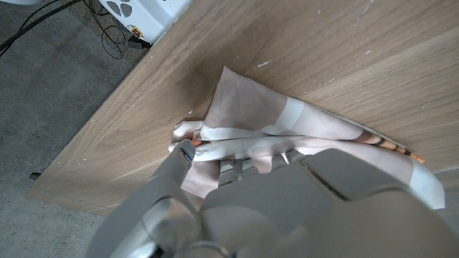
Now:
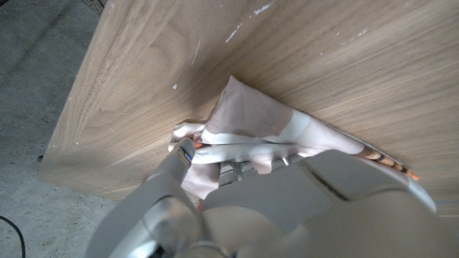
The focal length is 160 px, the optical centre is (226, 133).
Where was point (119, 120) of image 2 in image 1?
[134, 138]
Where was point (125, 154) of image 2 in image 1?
[132, 168]
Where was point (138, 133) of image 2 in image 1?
[149, 149]
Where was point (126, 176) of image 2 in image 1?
[126, 190]
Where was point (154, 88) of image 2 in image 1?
[172, 113]
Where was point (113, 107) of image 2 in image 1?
[131, 128]
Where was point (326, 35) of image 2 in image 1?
[303, 82]
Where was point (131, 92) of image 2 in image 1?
[151, 116]
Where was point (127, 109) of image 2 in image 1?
[143, 129]
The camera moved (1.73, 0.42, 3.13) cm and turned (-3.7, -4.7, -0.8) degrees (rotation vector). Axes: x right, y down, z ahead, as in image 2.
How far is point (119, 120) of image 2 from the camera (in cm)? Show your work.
Match in image 1: (134, 138)
Lens distortion: small
Without the rotation = (134, 138) rotated by (3.7, 4.7, 0.8) degrees = (151, 127)
Shift in x = 151 - 119 = 32 px
Pixels from centre = 151 - 226 = -75 px
Depth = (focal length * move right - pixels from centre * move ahead) / shift = (160 * 1.73 - (-75) * 3.13) / 32 = (276.8 - (-234.75)) / 32 = 511.55 / 32 = 16.0 cm
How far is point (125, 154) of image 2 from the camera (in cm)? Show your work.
Match in image 1: (132, 168)
Lens distortion: small
Without the rotation = (132, 168) rotated by (3.7, 4.7, 0.8) degrees = (149, 155)
Shift in x = 149 - 125 = 24 px
Pixels from centre = 149 - 226 = -77 px
Depth = (focal length * move right - pixels from centre * move ahead) / shift = (160 * 1.73 - (-77) * 3.13) / 24 = (276.8 - (-241.01)) / 24 = 517.81 / 24 = 21.6 cm
